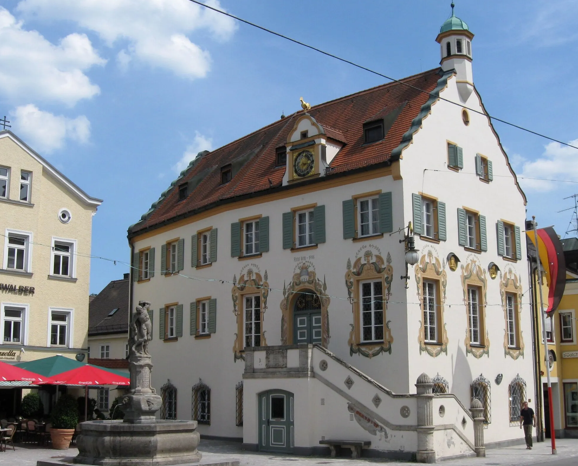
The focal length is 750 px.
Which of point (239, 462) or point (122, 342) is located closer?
point (239, 462)

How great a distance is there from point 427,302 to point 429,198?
356 cm

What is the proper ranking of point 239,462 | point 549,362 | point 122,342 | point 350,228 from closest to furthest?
point 239,462 → point 350,228 → point 549,362 → point 122,342

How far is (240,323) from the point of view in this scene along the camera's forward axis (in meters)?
28.4

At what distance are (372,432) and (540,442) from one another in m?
10.7

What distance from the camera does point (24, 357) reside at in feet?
94.9

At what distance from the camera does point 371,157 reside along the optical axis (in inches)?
998

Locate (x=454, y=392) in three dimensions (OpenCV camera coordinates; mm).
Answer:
(5484, 5288, 24784)

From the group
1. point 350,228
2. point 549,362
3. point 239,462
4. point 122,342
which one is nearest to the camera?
point 239,462

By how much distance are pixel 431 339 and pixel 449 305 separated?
1.43 metres

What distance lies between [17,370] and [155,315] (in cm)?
1104

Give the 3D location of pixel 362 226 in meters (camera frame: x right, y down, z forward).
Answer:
(2.49, -0.21, 25.17)

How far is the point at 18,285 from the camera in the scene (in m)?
29.2

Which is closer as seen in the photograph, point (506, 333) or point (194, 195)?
point (506, 333)

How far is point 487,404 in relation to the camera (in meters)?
26.3

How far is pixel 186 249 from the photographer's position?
32.1 m

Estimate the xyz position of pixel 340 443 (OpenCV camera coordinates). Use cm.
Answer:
(150, 611, 2173)

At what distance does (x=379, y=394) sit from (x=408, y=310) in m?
3.14

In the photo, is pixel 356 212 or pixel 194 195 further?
pixel 194 195

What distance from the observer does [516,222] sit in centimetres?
3011

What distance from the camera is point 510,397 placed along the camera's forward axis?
27.7 metres

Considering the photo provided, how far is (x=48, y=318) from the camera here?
98.4 feet

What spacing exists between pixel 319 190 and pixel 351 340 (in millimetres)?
5446
